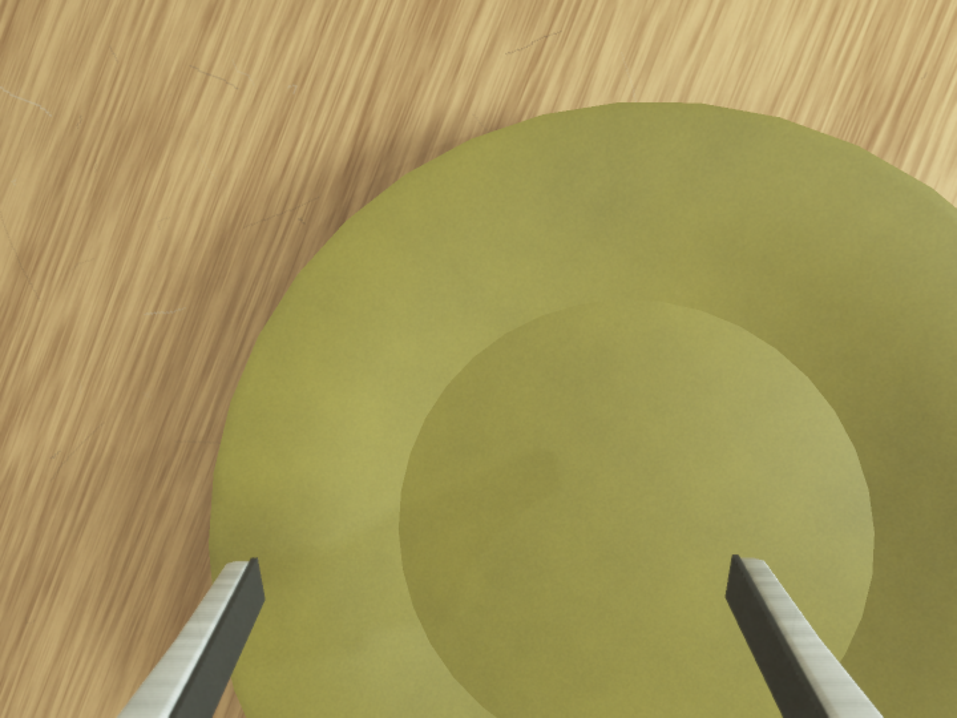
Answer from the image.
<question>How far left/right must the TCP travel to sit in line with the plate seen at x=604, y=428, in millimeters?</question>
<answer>30 mm right</answer>
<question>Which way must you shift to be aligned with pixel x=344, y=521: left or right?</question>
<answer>Left</answer>
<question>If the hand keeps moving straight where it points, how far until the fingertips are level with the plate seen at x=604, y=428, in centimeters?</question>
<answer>6.0 cm</answer>
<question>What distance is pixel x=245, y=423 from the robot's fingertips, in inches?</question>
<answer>3.3 in</answer>
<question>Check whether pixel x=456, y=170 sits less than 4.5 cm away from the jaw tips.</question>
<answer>Nope</answer>
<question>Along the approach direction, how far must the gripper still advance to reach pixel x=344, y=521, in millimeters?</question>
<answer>52 mm</answer>
